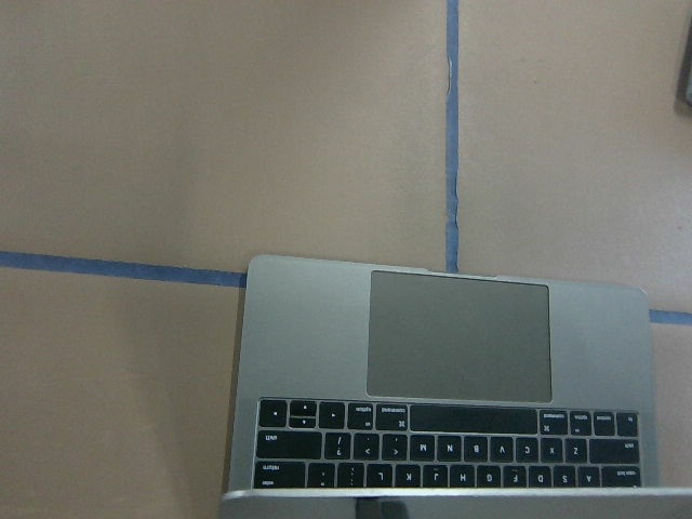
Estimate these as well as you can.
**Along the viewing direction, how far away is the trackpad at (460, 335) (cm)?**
The camera is 35.7 centimetres from the trackpad at (460, 335).

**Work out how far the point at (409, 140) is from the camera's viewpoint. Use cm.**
Estimated at 38.8 centimetres.

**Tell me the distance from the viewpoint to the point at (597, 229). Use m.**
The depth is 0.405 metres.

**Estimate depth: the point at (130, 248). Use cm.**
Estimated at 33.3 centimetres.

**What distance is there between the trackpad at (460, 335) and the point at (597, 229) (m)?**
Estimated: 0.152 metres.

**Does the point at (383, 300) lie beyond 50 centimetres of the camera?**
No

